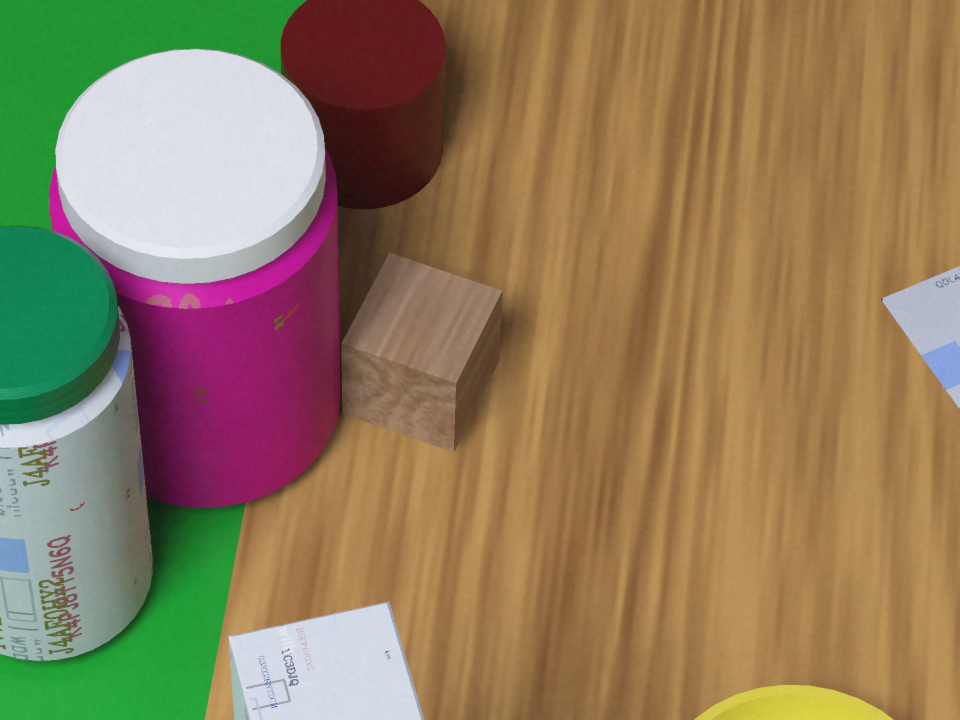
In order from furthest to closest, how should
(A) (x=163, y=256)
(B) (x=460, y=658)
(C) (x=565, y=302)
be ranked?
(C) (x=565, y=302)
(B) (x=460, y=658)
(A) (x=163, y=256)

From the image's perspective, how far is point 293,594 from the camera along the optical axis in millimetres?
990

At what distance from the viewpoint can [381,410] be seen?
1.016 metres

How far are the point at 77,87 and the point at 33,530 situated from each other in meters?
0.226

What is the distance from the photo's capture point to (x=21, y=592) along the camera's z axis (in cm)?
93.9

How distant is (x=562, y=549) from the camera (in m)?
1.001

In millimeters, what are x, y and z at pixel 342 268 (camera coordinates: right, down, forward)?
(-42, -28, 1058)

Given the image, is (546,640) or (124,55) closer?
(546,640)

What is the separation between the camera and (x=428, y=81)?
3.406ft

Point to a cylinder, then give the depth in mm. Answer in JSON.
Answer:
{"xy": [371, 92], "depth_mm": 1035}

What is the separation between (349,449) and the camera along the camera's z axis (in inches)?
40.12

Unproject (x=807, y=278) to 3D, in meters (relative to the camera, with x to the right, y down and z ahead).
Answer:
(0.101, -0.025, 1.060)

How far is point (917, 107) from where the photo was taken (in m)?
1.100

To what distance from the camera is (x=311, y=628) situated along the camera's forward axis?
0.778 m

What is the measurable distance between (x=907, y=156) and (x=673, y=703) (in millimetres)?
214

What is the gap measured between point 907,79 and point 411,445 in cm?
21.4

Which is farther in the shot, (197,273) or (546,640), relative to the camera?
(546,640)

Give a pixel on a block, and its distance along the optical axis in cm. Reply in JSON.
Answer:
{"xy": [421, 352], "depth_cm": 99.6}

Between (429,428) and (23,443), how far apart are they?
6.59 inches
